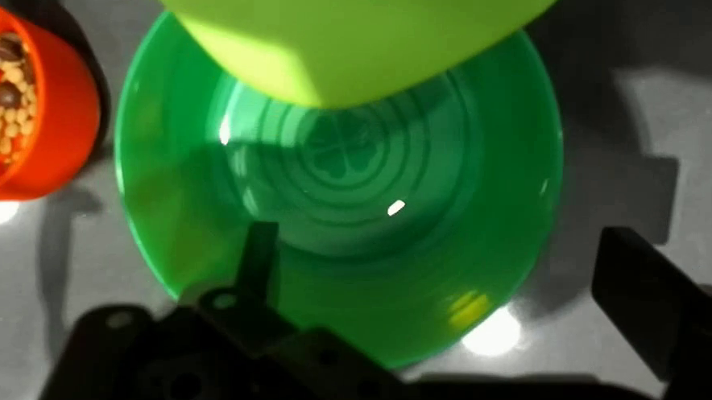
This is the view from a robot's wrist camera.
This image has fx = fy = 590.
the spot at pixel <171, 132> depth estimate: 0.185 m
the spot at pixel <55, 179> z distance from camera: 0.194 m
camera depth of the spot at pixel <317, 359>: 0.091 m
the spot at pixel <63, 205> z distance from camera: 0.222 m
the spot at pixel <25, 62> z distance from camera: 0.198 m
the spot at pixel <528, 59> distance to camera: 0.153 m
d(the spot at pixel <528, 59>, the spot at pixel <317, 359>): 0.100 m
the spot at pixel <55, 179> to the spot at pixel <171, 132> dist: 0.045 m
